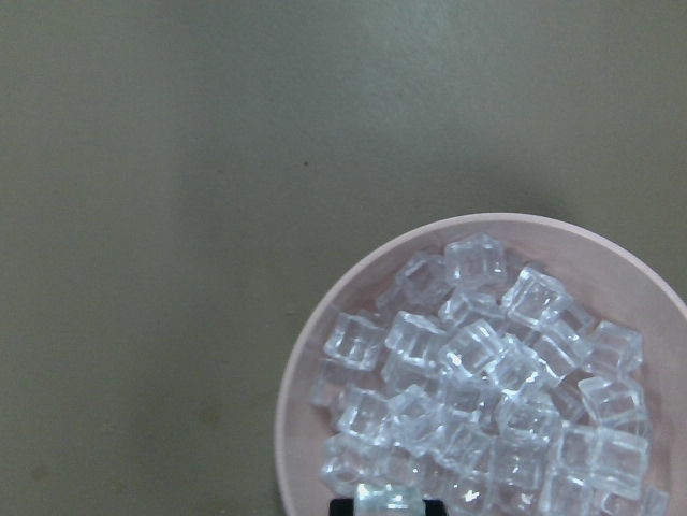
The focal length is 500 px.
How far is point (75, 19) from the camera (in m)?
0.323
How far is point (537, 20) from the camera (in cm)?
31.9
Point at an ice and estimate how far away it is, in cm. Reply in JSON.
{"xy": [354, 343], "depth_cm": 25.8}
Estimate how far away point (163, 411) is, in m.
0.318
